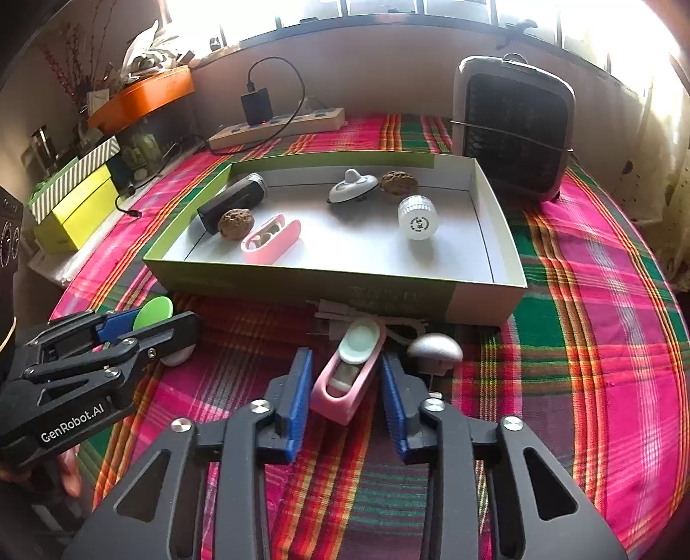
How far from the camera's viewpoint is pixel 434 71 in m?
0.341

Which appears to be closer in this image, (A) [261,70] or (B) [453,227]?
(B) [453,227]

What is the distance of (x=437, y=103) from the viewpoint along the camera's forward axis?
1.284 ft

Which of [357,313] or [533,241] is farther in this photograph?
[533,241]

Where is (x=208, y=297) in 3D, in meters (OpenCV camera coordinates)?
(-0.095, 0.006, 0.170)

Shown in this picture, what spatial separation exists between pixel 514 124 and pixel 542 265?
0.122 meters

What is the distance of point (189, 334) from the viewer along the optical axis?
5.02 inches

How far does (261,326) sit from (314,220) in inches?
3.93

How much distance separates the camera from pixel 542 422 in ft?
0.304

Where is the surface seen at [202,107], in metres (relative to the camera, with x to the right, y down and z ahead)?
(-0.336, -0.432, 0.458)

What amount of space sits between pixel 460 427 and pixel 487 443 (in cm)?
1.1

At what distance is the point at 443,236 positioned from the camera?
180 mm

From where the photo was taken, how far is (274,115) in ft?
1.536

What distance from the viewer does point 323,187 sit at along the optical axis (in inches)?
9.44

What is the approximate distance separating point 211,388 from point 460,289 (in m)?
0.139

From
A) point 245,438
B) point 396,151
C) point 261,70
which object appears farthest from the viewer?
point 261,70

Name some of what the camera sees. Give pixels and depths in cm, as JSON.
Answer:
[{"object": "silver mushroom toy", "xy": [433, 351], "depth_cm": 10.6}, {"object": "power strip", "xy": [278, 122], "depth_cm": 38.1}, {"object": "pink case", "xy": [346, 377], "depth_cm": 10.8}, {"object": "heater", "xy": [513, 129], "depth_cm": 16.0}]

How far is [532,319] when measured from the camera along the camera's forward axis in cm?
13.0
